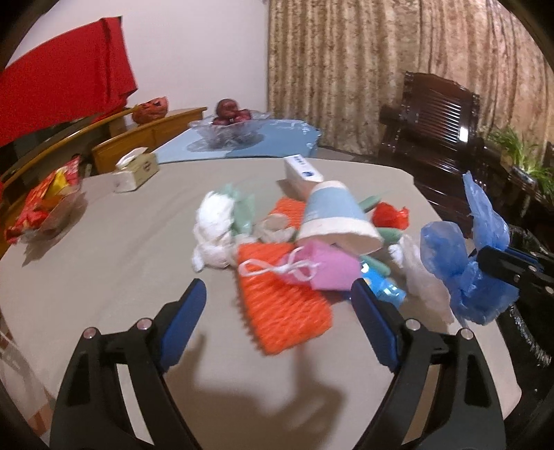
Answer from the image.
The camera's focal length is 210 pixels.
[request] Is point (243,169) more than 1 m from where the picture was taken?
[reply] No
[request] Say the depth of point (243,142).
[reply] Somewhere near 0.618 m.
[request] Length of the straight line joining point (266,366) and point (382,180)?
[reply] Straight line: 0.428 m.
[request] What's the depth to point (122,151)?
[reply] The depth is 0.898 m.
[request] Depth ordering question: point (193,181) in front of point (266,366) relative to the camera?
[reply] No
